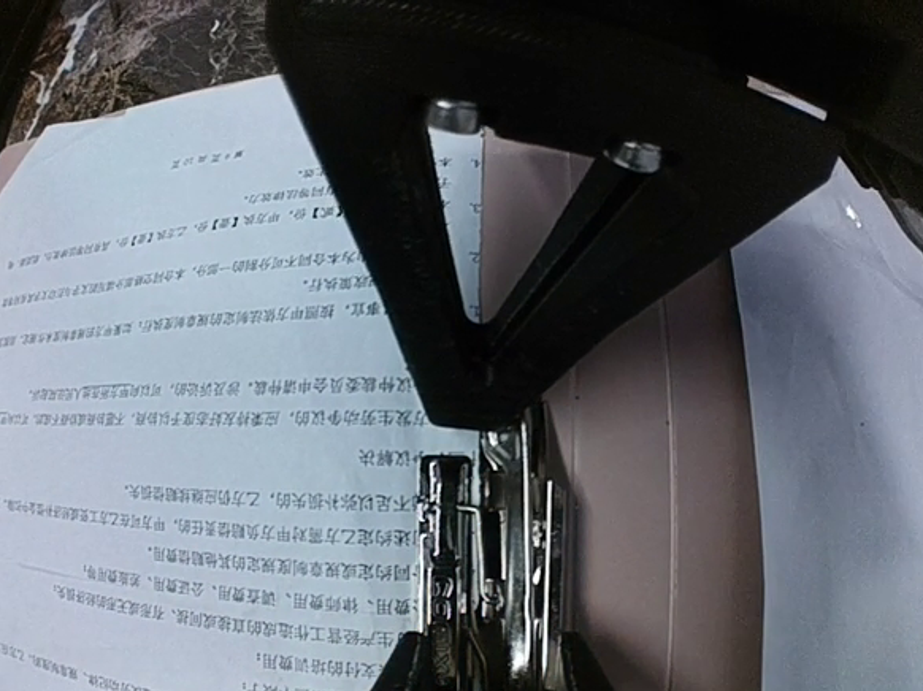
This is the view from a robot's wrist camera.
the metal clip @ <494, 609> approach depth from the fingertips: 0.007 m.
